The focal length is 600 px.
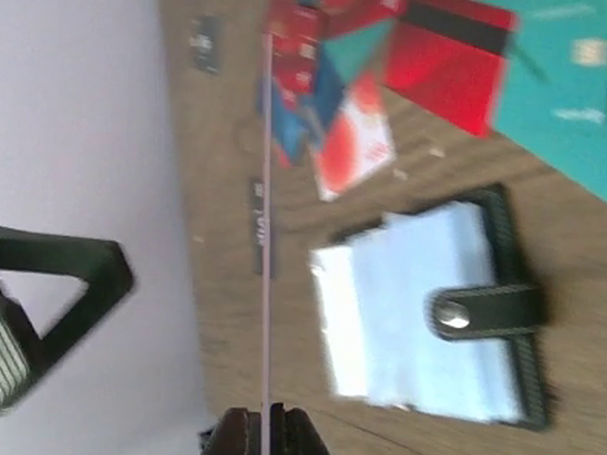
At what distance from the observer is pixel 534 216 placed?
0.25 metres

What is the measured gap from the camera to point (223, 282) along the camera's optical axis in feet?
2.03

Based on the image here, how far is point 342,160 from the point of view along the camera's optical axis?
381 mm

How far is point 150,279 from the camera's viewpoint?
769mm

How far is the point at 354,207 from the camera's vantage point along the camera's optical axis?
14.72 inches

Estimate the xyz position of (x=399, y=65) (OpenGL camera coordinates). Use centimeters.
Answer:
(5.0, 8.6, -32.0)

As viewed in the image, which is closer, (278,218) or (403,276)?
(403,276)

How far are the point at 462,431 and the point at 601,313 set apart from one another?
10.8 centimetres

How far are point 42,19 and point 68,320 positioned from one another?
0.71 metres

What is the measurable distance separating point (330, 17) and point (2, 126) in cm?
51.4

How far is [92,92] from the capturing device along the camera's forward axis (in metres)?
0.77

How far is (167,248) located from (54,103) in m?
0.24

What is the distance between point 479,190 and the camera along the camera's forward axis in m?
0.27

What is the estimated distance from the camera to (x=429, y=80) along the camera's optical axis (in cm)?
30.0

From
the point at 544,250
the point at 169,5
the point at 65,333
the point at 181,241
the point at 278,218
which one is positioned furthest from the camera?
the point at 181,241

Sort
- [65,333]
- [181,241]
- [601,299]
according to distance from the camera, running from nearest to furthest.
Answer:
[65,333], [601,299], [181,241]

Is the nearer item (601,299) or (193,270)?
(601,299)

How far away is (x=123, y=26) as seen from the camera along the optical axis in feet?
2.61

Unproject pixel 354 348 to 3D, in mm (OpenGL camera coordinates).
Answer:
(30, -71, -354)

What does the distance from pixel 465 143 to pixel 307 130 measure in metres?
0.16

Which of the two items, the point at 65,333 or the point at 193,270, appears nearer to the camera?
the point at 65,333

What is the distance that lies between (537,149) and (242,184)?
0.33 metres

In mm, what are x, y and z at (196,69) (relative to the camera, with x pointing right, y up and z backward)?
(-114, 169, -634)
